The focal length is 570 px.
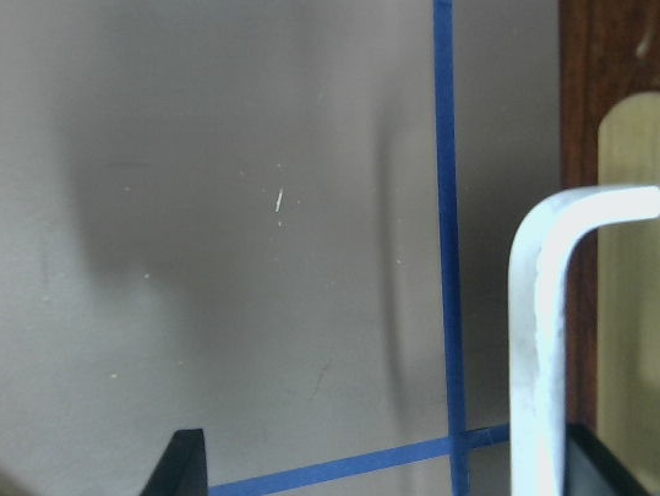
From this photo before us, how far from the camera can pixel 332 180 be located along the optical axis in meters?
0.261

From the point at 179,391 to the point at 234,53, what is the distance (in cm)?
15.0

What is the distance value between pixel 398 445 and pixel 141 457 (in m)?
0.124

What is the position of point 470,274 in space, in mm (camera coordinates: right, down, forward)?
(72, 14, 289)

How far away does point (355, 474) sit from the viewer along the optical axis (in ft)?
0.941

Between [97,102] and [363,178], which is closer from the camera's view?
[97,102]

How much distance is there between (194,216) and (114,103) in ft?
0.183

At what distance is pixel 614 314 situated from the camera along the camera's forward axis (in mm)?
147

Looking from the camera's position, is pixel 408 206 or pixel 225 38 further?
pixel 408 206

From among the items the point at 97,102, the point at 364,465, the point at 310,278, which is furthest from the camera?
the point at 364,465

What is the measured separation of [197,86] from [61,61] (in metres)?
0.053

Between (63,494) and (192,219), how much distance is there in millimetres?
131

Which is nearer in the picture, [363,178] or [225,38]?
[225,38]

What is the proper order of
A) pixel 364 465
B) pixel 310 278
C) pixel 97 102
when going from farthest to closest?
pixel 364 465 → pixel 310 278 → pixel 97 102

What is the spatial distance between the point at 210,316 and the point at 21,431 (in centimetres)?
9.0

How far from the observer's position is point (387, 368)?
11.14 inches

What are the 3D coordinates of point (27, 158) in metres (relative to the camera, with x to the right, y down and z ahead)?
(-0.120, -0.035, 0.224)

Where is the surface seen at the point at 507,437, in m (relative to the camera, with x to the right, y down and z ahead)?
(0.096, 0.103, 0.310)

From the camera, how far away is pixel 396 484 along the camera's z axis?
29.4 centimetres

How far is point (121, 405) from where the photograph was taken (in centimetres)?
24.9

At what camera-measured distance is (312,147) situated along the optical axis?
0.256 meters

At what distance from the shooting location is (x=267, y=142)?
0.250 meters

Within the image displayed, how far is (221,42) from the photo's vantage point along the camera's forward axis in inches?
9.36
